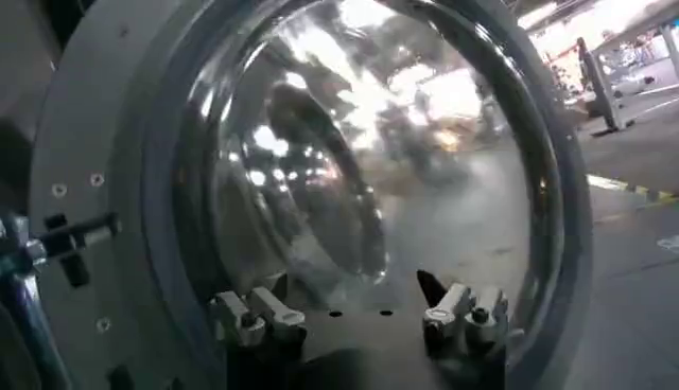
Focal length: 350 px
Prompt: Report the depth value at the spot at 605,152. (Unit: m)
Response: approx. 2.89 meters

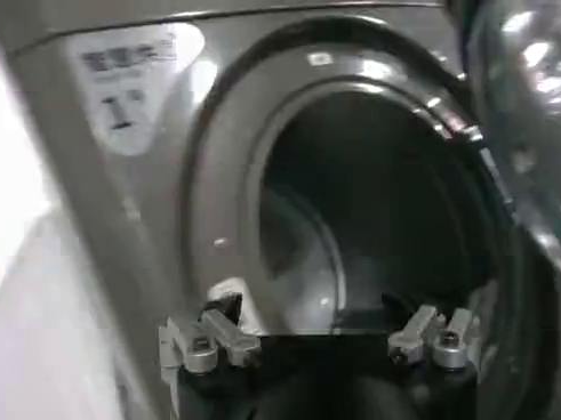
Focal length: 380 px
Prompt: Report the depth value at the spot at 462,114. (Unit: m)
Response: approx. 0.55 meters

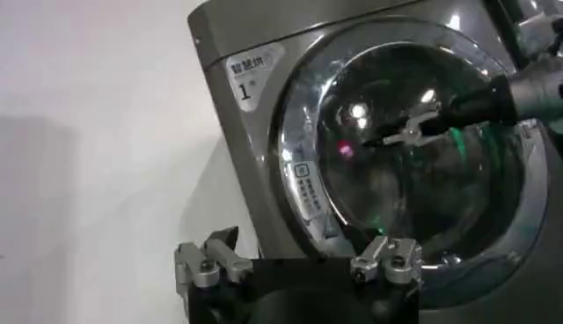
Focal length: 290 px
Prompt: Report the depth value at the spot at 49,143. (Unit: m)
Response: approx. 1.14 meters

